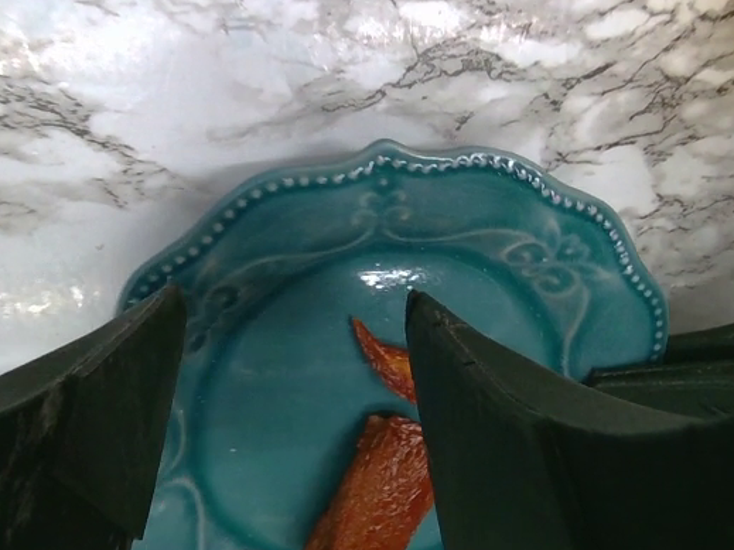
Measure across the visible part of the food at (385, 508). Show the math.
Physical span ≈ 3.1 cm
Edges: (340, 486), (418, 524)
Span in pixels = √((418 - 340)² + (524 - 486)²) = 87 px
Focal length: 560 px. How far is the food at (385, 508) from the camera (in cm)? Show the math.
Depth = focal length · physical span / span in pixels = 560 · 3.1 / 87 = 20.0 cm
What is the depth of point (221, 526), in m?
0.194
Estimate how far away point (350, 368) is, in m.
0.188
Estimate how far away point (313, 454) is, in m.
0.195
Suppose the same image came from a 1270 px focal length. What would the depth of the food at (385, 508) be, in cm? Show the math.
Depth = focal length · physical span / span in pixels = 1270 · 3.1 / 87 = 45.3 cm
